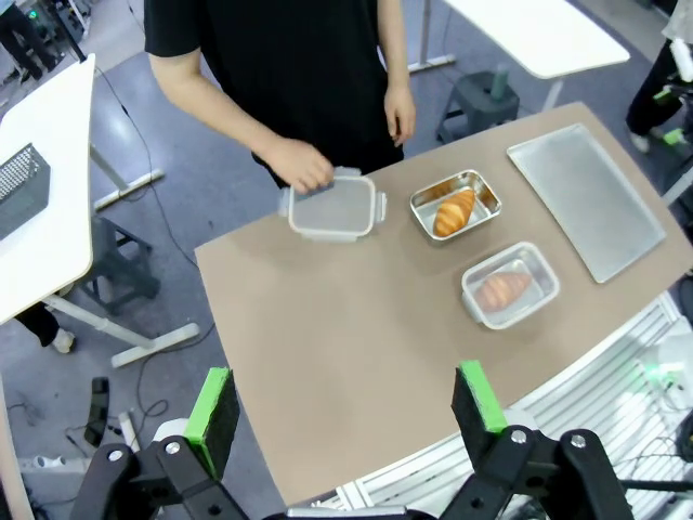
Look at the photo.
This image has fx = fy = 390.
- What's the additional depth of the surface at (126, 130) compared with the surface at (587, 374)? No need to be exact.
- I'd say 145 centimeters.
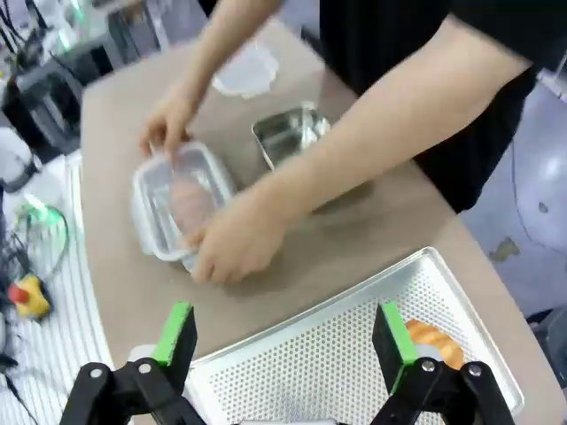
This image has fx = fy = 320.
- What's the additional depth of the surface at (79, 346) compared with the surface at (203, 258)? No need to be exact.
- I'd say 17 centimeters.
